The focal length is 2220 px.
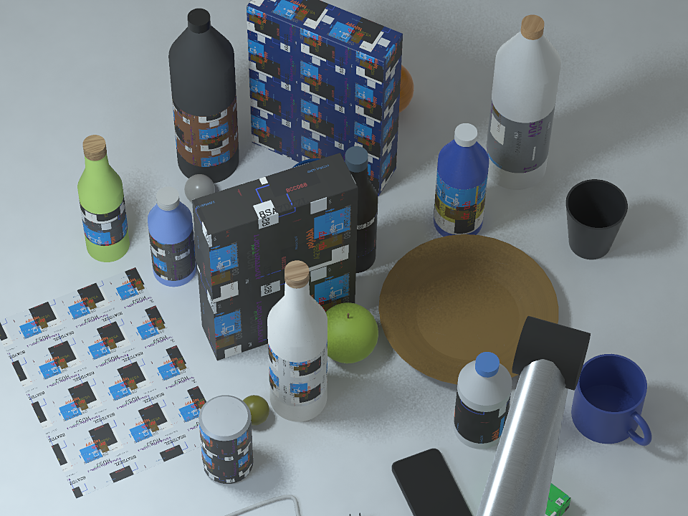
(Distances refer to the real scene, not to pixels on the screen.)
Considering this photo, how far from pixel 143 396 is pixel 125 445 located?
77mm

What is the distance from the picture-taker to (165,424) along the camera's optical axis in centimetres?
291.6

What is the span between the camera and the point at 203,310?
2.945m

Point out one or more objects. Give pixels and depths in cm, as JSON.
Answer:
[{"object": "ball", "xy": [198, 186], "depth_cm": 308.4}, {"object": "can", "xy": [226, 439], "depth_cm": 276.9}]

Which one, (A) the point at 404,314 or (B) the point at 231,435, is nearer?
(B) the point at 231,435

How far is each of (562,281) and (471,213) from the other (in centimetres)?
15.8

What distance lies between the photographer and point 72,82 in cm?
323.8

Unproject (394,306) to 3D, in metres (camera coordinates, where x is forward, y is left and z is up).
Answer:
(3.006, -0.068, -0.066)

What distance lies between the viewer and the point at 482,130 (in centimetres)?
319.5

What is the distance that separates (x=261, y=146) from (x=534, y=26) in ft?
1.576

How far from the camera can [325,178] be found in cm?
278.0

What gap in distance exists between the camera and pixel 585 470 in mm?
2885

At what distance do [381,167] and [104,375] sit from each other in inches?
18.96

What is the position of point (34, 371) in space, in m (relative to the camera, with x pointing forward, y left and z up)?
(2.960, 0.414, -0.152)

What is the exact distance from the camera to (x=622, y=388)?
294.6 cm

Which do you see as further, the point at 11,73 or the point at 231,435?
the point at 11,73

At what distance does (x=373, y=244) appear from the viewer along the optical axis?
118.90 inches

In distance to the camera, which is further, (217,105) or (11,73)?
(11,73)
